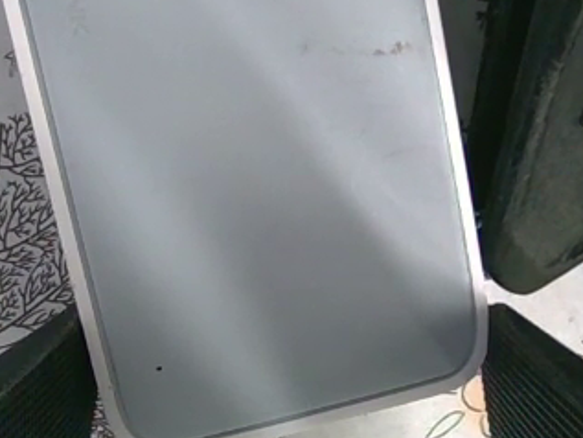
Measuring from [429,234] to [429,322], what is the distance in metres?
0.016

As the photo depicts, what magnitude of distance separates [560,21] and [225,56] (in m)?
0.053

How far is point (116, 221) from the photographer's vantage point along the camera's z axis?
13.0 centimetres

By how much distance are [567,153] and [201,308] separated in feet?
0.218

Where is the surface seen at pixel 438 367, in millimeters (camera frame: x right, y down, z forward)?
(26, 26, 141)

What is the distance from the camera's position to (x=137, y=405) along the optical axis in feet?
0.440

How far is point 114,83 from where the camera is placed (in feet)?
0.417

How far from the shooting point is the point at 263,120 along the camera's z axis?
0.131 m

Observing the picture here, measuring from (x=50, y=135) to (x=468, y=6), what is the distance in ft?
0.295

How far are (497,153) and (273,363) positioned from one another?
0.187 feet

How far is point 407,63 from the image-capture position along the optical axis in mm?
133

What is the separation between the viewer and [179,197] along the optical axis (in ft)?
0.429

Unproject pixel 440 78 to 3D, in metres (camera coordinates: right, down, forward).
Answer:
(0.025, -0.024, 0.134)

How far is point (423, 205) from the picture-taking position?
0.136 metres

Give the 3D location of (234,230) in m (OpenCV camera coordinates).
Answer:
(-0.009, 0.002, 0.133)

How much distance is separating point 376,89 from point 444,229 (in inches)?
1.06

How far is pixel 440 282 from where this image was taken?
139 millimetres

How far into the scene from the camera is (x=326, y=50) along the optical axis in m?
0.131
